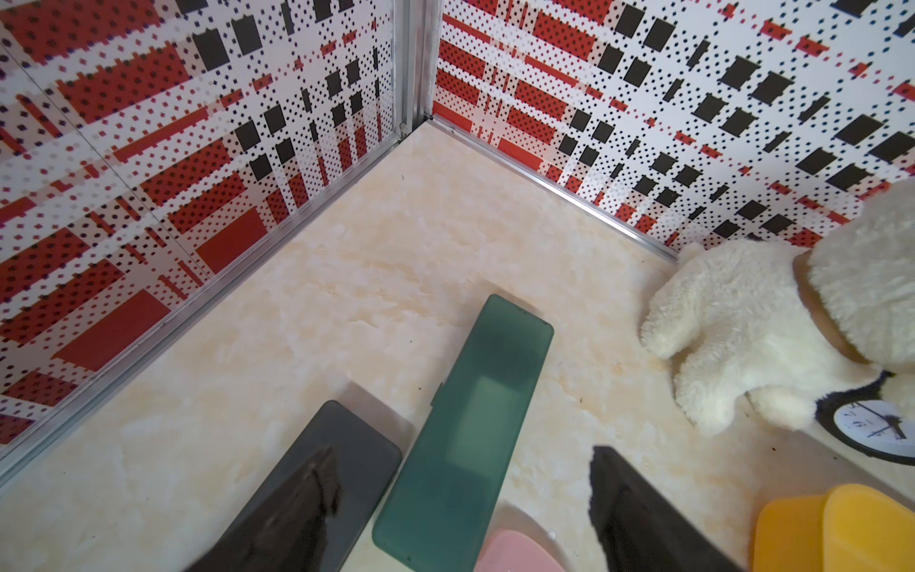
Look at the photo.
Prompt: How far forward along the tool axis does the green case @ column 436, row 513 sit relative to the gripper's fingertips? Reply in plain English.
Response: Looks like 0.065 m.

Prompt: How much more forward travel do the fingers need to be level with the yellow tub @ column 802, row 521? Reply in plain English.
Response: 0.068 m or so.

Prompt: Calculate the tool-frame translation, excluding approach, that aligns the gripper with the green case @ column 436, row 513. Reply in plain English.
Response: It's 0.017 m left and 0.140 m down in the gripper's frame.

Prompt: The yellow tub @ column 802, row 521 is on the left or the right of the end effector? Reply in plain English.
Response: Going by the photo, right.

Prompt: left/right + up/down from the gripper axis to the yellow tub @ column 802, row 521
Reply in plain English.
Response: In the tool frame, pointing the fingers straight at the yellow tub @ column 802, row 521 calls for a shift of 0.240 m right and 0.155 m down.

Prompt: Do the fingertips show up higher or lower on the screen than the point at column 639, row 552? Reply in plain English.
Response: The fingertips are higher in the picture.

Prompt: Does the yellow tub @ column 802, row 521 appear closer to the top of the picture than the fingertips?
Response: No.

